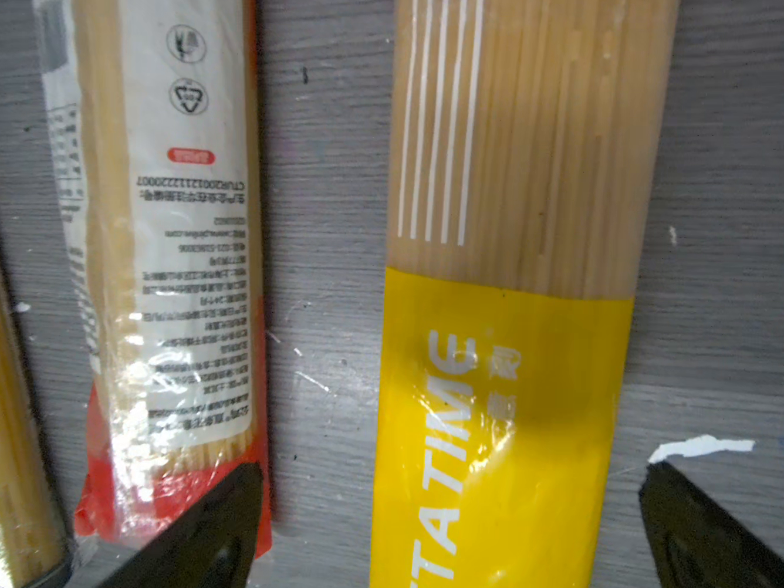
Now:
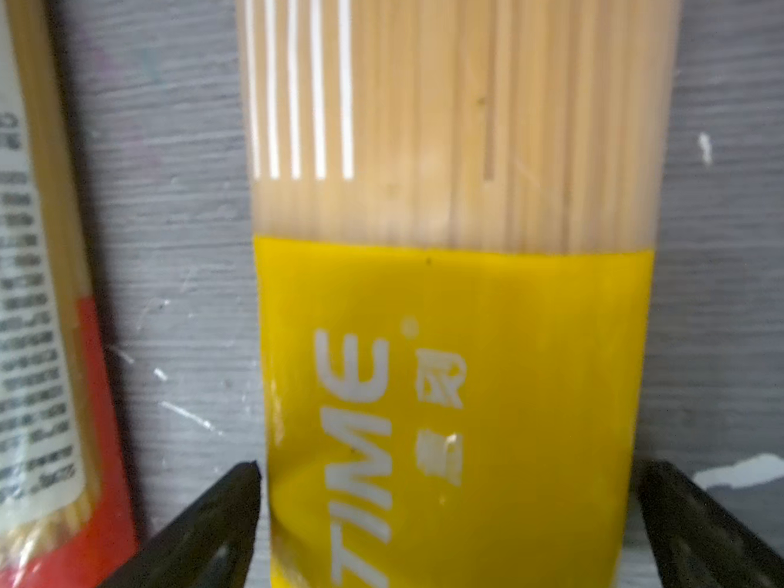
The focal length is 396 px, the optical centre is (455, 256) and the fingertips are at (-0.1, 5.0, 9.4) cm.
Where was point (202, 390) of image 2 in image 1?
[326, 365]
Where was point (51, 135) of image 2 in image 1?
[255, 192]
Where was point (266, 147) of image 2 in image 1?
[408, 220]
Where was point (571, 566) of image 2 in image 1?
[575, 485]
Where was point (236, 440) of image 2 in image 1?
[346, 401]
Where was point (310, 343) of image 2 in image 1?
[425, 337]
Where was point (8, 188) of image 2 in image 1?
[236, 227]
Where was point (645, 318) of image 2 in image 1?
[627, 338]
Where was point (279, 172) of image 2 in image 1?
[415, 236]
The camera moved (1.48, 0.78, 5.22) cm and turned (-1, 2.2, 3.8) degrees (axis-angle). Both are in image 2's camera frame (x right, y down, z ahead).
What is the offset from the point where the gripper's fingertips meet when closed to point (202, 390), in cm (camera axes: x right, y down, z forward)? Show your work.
Same point in image 1: (326, 365)
Lens distortion: small
Corrected for the turn = (326, 365) rotated by (1, -2.2, -3.8) degrees = (317, 368)
Parallax in x = 317 - 202 = 115 px
Pixels from centre = 317 - 455 = -138 px
Depth = (focal length × move right - pixels from centre × move ahead) / parallax = (396 × 1.48 - (-138) × 5.22) / 115 = (586.08 - (-720.36)) / 115 = 1306.44 / 115 = 11.4 cm
Right of the camera ≈ -7.3 cm
Down from the camera ≈ 3.6 cm
Offset = (right, down, depth) - fingertips = (-7.3, 3.6, 11.4) - (-0.1, 5.0, 9.4) = (-7.2, -1.4, 2.0) cm
Between the fingers? no
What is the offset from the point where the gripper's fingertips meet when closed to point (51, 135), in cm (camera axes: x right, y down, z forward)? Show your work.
Same point in image 1: (255, 192)
Lens distortion: small
Corrected for the turn = (255, 192) rotated by (1, -2.2, -3.8) degrees = (231, 198)
Parallax in x = 231 - 51 = 180 px
Pixels from centre = 231 - 455 = -224 px
Depth = (focal length × move right - pixels from centre × move ahead) / parallax = (396 × 1.48 - (-224) × 5.22) / 180 = (586.08 - (-1169.28)) / 180 = 1755.36 / 180 = 9.8 cm
Right of the camera ≈ -10.0 cm
Down from the camera ≈ -2.8 cm
Offset = (right, down, depth) - fingertips = (-10.0, -2.8, 9.8) - (-0.1, 5.0, 9.4) = (-9.9, -7.8, 0.4) cm
Between the fingers? no
